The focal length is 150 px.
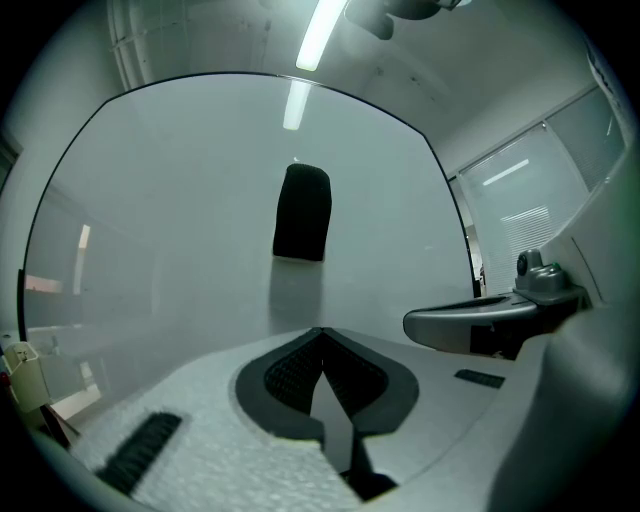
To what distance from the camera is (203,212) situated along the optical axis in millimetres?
143

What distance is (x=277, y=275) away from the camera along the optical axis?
0.159 metres

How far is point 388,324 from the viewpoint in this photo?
19.4 centimetres

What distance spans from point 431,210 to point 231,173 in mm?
389

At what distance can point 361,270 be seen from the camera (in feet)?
0.640

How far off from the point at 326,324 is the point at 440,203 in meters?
0.403

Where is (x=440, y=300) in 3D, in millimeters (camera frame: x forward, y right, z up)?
(246, 235, -90)

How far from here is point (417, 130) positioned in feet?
1.354

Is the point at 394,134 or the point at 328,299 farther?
the point at 394,134

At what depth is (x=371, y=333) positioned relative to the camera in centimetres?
18.2

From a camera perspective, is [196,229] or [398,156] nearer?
[196,229]

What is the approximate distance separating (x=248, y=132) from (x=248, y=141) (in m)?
0.022

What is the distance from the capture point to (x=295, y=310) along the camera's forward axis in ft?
0.517

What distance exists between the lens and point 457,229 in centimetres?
33.3

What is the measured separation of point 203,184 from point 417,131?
67.6cm

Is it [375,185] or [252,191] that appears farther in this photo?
[375,185]

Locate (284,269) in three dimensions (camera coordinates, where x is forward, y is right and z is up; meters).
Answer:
(0.162, -0.040, -0.016)

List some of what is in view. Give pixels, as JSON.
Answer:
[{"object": "eraser", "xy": [303, 212]}]
